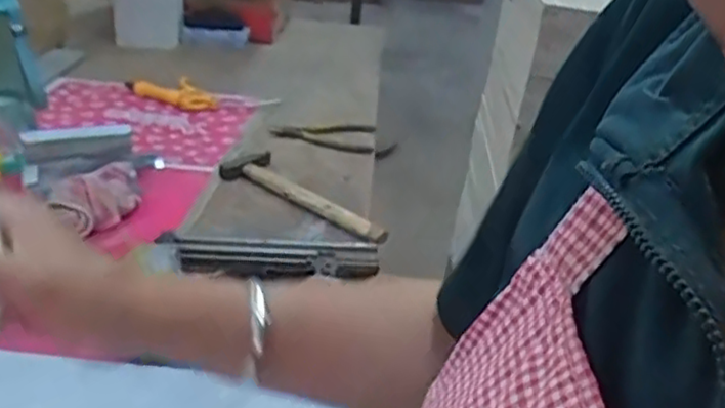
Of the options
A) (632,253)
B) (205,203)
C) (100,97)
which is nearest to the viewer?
(632,253)

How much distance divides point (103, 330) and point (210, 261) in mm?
298

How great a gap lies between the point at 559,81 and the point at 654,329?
14.9 cm

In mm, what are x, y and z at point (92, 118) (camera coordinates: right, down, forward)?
(-389, -123, 1031)

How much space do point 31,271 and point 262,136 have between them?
67.1 centimetres

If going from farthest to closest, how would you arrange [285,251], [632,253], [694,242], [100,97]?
[100,97] → [285,251] → [632,253] → [694,242]

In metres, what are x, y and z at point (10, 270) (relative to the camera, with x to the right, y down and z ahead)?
(-0.168, 0.032, 0.342)

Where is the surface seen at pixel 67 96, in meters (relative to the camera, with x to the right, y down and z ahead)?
(-0.445, -0.161, 1.078)

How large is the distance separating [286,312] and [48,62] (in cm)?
88.8

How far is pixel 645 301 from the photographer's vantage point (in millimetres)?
188

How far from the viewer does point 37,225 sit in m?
0.375

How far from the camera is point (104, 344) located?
37.1cm

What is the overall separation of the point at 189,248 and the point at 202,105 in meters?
0.463

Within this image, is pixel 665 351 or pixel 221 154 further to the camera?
pixel 221 154

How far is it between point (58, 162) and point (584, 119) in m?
0.743

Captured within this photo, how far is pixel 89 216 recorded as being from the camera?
737 mm

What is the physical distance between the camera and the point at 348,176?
91.0 centimetres

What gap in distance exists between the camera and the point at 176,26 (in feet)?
4.562

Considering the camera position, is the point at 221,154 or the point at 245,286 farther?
the point at 221,154

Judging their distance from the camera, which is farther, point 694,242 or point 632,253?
point 632,253

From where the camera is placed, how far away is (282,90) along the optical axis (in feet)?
3.841

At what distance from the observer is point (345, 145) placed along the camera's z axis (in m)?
1.010

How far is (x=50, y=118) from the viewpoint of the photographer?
0.994 m
